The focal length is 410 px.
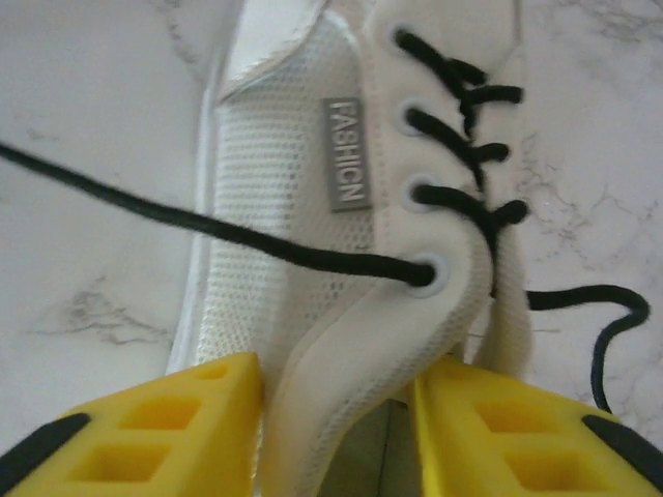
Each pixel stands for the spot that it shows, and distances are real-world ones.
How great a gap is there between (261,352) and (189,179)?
0.07 meters

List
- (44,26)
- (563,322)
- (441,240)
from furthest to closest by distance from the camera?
1. (563,322)
2. (44,26)
3. (441,240)

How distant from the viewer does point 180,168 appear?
0.12m

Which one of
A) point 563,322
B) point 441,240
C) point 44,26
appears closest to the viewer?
point 441,240

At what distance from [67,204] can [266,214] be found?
2.44 inches

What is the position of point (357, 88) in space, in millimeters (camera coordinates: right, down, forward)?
(6, -36, 92)

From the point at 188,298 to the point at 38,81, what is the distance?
0.07m

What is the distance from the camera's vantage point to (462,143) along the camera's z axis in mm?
89

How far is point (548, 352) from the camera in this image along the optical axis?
20.8 cm

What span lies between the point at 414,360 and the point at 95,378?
96 millimetres

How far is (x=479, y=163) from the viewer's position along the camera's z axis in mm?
89

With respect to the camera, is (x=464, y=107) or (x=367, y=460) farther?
(x=367, y=460)

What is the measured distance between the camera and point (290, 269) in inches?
3.23

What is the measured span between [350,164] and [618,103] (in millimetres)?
216

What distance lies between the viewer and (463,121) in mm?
93

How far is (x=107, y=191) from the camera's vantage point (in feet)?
0.38

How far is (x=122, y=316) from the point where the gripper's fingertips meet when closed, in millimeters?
67

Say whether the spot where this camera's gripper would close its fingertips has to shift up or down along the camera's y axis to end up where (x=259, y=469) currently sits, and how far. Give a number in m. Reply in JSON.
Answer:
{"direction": "down", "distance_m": 0.018}

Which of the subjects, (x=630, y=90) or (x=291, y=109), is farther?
(x=630, y=90)

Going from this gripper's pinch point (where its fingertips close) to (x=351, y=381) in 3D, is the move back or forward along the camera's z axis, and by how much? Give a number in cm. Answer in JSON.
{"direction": "back", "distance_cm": 2.4}

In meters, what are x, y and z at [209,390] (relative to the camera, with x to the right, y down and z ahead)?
(-0.022, 0.026, 0.072)

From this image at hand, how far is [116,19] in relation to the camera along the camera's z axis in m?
0.11

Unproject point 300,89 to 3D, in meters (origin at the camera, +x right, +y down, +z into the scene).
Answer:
(-0.007, -0.036, 0.093)

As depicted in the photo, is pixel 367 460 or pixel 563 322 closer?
pixel 367 460

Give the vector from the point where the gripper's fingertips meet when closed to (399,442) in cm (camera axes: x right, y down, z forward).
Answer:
(1.9, 2.7, 2.2)

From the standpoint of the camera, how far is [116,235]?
0.12m

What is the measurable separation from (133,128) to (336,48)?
65mm
